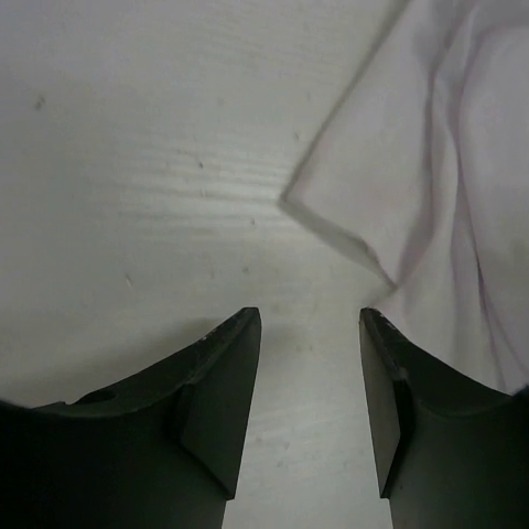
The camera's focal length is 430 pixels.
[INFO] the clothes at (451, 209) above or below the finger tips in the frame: above
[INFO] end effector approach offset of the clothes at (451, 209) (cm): 9
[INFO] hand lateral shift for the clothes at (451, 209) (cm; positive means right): +7
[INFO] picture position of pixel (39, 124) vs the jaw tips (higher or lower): higher
